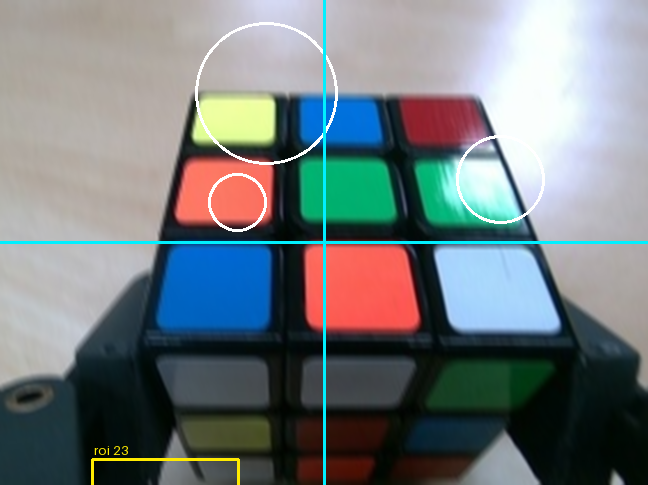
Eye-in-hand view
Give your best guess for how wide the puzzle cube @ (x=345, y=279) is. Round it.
0.06 metres
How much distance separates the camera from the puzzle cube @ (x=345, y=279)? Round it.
0.07 metres
